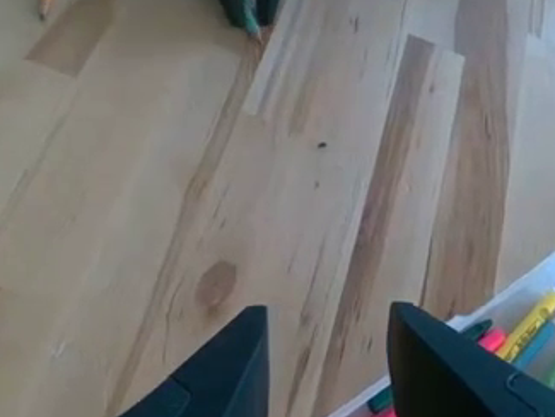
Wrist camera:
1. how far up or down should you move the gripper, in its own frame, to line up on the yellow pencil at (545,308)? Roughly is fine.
Down: 9 cm
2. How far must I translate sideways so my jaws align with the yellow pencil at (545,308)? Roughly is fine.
Right: 14 cm
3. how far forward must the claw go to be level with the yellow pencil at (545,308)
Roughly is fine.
~18 cm
